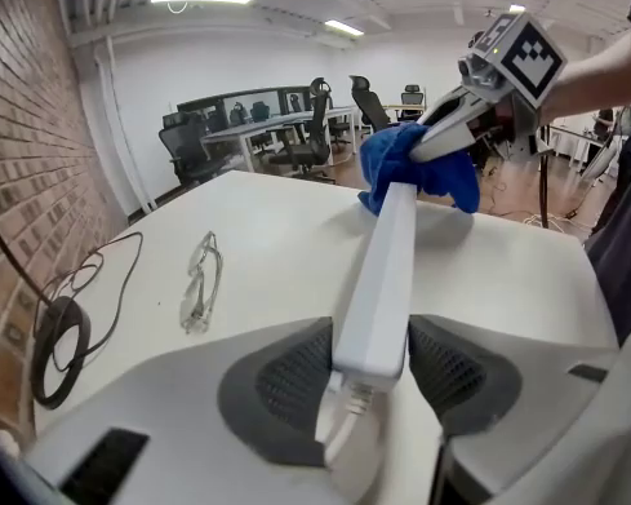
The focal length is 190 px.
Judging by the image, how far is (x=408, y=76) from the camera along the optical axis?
9.028 ft

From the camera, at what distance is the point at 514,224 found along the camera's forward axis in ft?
0.57

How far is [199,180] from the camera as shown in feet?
7.12

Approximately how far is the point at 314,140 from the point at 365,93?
0.73 metres

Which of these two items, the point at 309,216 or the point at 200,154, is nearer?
the point at 309,216

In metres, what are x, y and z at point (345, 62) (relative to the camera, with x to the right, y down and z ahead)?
(0.429, -4.518, 3.320)

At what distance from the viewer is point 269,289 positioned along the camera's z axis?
0.20 metres

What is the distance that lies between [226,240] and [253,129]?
2051 mm

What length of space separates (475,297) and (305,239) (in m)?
0.20

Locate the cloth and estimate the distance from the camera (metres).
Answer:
(409, 169), 0.192 metres

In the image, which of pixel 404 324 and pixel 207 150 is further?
pixel 207 150

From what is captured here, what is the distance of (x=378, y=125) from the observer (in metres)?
1.50

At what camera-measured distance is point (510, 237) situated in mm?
163

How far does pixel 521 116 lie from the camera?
8.0 cm

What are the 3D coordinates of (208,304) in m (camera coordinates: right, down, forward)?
(-0.111, 0.054, 0.200)

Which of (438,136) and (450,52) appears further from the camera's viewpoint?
(450,52)

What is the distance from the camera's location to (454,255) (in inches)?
6.78

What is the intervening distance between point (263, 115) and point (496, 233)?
179.20 inches

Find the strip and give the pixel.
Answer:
(382,274)
